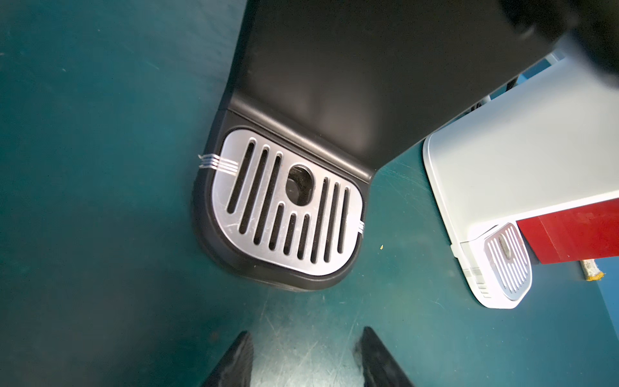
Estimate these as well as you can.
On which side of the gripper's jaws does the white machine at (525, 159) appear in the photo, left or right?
Right.
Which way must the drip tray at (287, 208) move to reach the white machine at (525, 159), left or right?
Right.
